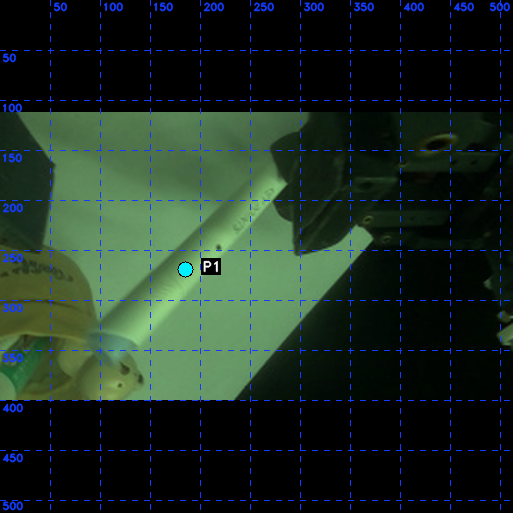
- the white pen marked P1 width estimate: 0.4 inches
